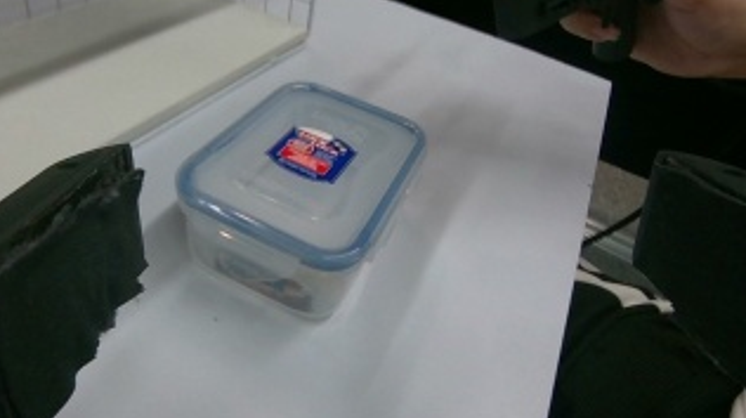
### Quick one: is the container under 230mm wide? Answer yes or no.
Yes.

